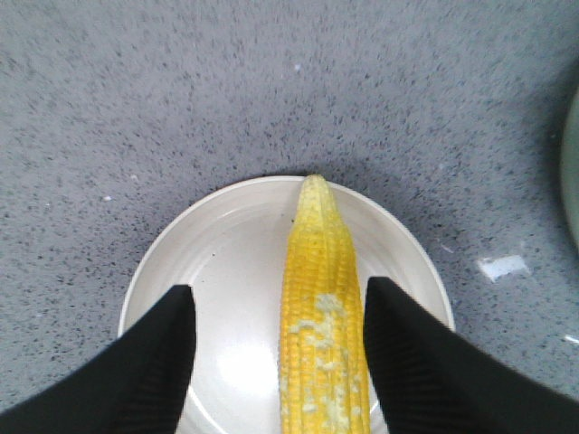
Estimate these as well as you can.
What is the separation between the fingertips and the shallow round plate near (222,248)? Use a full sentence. The gap from the gripper tips to the shallow round plate near (222,248) is around 17.0 cm.
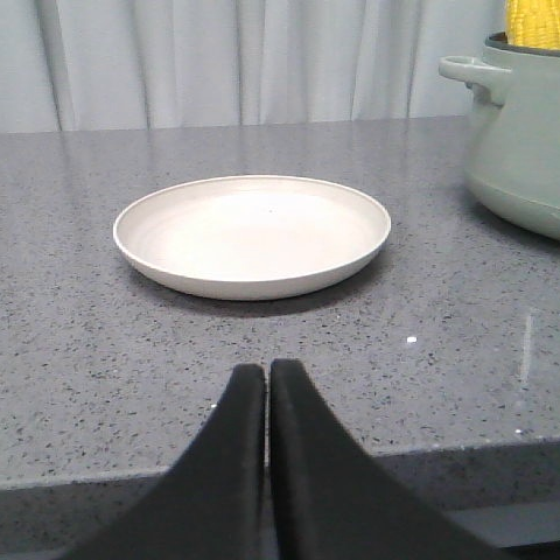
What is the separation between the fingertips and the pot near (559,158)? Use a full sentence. The gap from the gripper tips to the pot near (559,158) is around 33.5 cm.
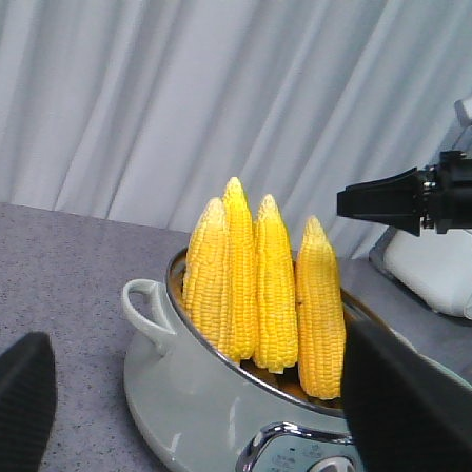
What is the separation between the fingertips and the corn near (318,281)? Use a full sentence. The gap from the gripper tips to the corn near (318,281) is around 41.1 cm.
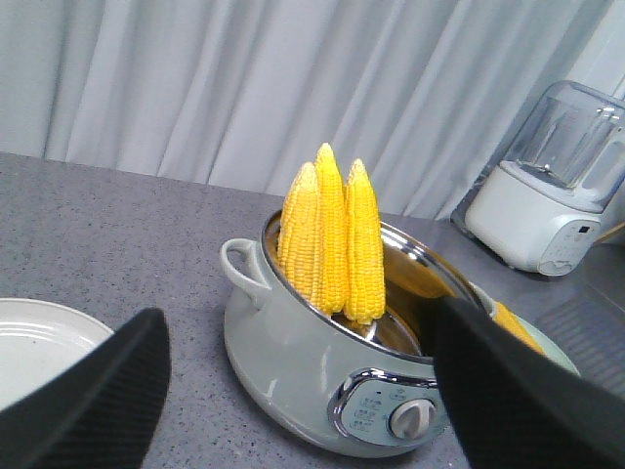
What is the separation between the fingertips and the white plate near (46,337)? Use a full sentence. The gap from the gripper tips to the white plate near (46,337) is around 37.4 cm.
